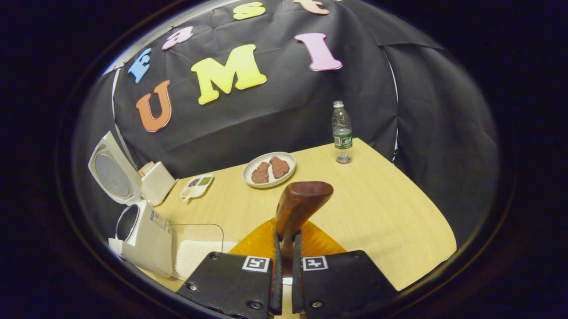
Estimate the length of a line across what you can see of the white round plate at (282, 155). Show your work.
Real size ≈ 20.2 cm
Opposite edges: (243, 178), (295, 161)
Apparent size = √((295 - 243)² + (178 - 161)²) = 55 px
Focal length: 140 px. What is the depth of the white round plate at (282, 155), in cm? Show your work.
Distance = focal length · real size / apparent size = 140 · 20.2 / 55 = 51.4 cm
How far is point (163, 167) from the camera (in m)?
0.562
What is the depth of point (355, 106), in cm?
63.6
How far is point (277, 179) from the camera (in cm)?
43.3
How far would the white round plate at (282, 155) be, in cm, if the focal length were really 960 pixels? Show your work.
Distance = focal length · real size / apparent size = 960 · 20.2 / 55 = 352.6 cm
